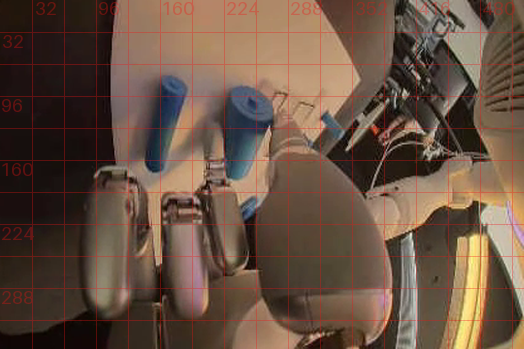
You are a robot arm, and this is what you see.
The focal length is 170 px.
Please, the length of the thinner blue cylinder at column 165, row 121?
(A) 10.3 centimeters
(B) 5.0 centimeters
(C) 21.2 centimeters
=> B
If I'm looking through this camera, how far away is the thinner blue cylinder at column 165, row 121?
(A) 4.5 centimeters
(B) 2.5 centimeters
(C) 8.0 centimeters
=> C
